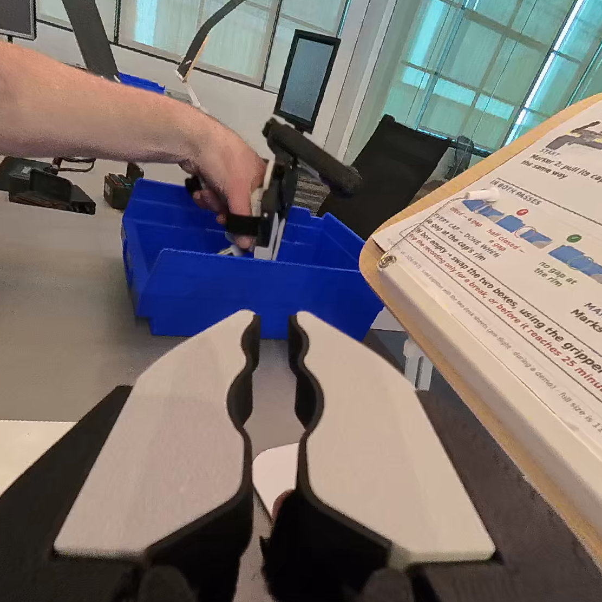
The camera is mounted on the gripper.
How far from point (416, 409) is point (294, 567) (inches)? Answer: 9.0
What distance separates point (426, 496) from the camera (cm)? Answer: 7.1
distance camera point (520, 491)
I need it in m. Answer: 0.073
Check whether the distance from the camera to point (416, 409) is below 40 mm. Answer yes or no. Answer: No
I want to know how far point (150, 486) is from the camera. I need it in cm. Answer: 6.9
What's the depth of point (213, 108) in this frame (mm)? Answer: 4799
